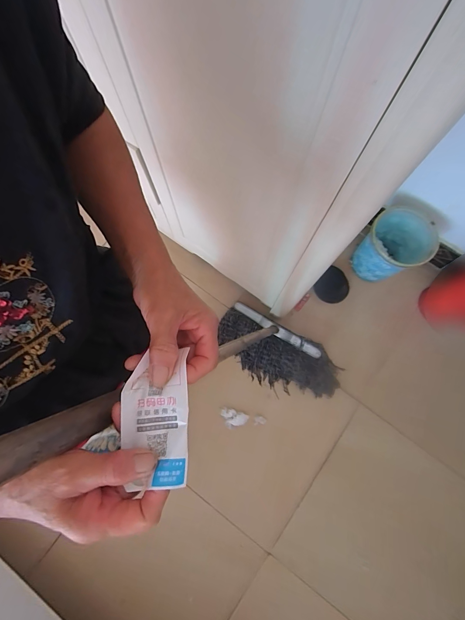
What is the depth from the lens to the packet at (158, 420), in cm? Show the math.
Edge pixels: (148, 350), (148, 490)
True size across the line of sight ≈ 11.2 cm
Size in the image = 490 - 350 = 140 px
Focal length ≈ 290 px
Distance = focal length * true size / size in the image = 290 * 11.2 / 140 = 23.2 cm
